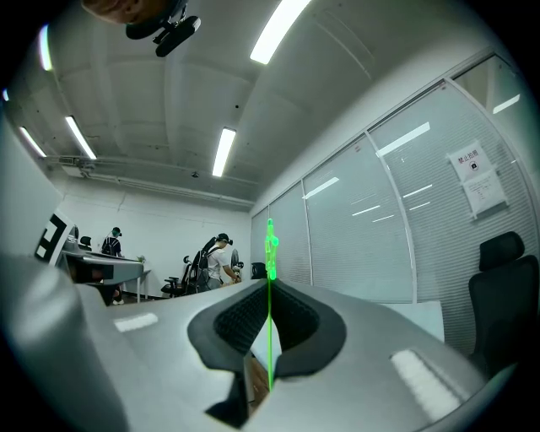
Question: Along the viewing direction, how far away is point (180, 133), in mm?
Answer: 2400 millimeters

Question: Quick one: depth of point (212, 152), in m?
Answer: 3.094 meters

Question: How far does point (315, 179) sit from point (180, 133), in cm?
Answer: 322.7 centimeters

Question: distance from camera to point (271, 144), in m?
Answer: 2.847 meters

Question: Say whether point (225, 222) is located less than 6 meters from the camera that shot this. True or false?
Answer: true

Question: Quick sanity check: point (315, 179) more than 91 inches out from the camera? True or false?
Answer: false

